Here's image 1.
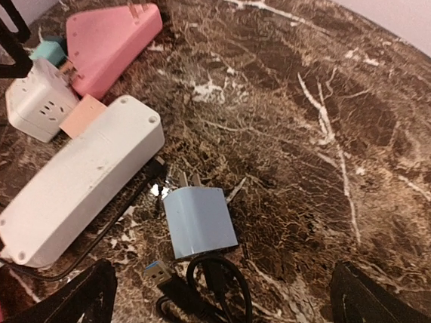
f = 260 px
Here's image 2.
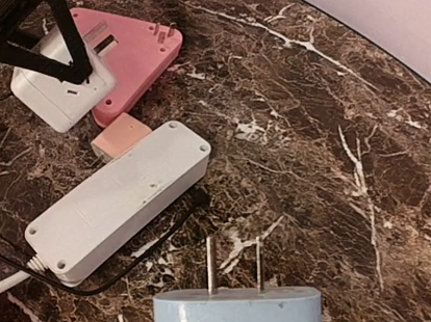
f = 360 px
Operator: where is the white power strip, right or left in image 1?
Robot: left
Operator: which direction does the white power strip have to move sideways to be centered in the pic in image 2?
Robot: right
